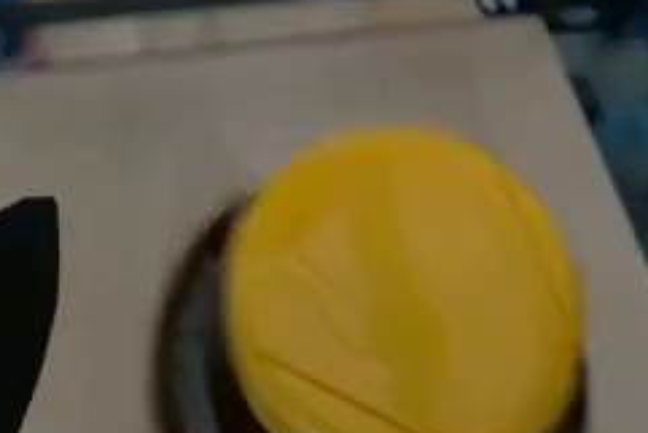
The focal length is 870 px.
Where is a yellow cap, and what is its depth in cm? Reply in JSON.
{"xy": [401, 275], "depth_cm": 11.5}
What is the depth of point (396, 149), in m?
0.13
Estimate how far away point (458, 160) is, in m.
0.13
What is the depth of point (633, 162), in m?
1.38
